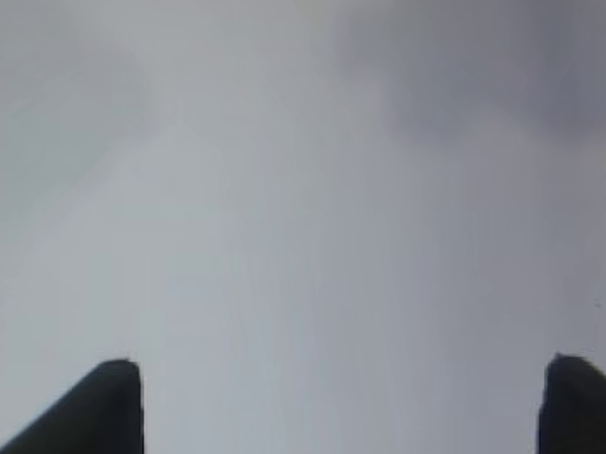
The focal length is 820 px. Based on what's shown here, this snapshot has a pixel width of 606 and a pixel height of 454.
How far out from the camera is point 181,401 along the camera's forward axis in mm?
280

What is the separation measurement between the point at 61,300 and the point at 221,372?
0.191 feet

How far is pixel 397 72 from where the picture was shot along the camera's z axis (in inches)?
10.91

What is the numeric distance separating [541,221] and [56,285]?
0.541 ft

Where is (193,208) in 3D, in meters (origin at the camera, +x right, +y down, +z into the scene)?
(-0.037, -0.006, 0.277)

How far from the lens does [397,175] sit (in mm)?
279

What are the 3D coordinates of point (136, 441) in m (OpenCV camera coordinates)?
(-0.023, 0.030, 0.117)

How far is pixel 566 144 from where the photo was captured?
28.0cm

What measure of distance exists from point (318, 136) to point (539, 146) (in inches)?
2.99

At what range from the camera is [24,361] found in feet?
0.910

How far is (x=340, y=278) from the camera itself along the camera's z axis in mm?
280

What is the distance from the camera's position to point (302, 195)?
0.912ft

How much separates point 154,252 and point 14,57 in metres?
0.078

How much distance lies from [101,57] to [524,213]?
0.152m

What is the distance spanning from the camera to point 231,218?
0.277 m

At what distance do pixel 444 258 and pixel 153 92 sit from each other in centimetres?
11.3

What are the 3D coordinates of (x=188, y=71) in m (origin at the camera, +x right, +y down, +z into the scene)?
(-0.038, -0.052, 0.275)

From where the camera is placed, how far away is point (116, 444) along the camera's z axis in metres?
0.106
